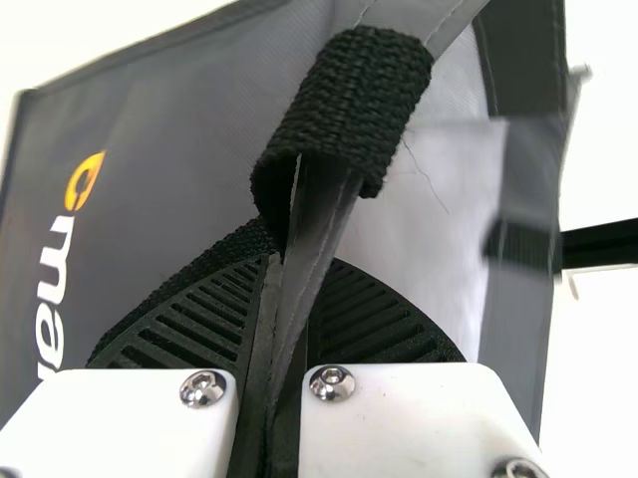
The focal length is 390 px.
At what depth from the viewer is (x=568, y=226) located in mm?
337

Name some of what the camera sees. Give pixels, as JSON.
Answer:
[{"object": "black handle", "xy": [343, 104]}]

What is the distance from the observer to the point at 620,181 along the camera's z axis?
312 mm

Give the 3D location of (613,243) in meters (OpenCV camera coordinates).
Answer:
(0.238, 0.004, 0.313)

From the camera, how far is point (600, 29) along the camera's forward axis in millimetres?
343

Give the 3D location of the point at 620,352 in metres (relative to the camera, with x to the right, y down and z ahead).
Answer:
(0.265, 0.100, 0.341)

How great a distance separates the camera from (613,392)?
1.165ft

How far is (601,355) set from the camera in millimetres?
352

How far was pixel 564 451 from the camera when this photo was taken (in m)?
0.403

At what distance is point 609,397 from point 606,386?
0.011 meters

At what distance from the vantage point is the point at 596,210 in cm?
32.2

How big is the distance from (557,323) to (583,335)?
22 mm

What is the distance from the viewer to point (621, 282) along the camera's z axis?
319 millimetres

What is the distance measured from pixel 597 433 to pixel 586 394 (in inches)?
1.64

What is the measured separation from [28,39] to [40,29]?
0.056ft
